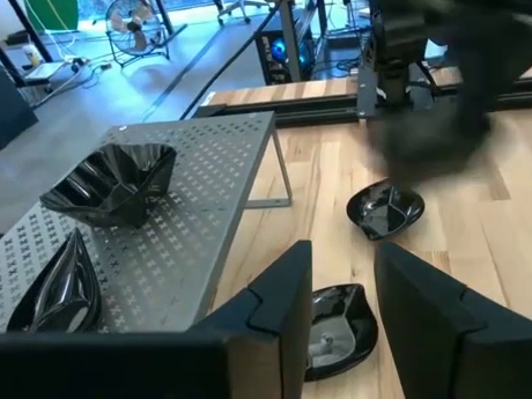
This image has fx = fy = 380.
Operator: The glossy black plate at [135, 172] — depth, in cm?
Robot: Approximately 36.1 cm.
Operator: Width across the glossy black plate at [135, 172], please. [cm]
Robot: Approximately 9.5 cm.
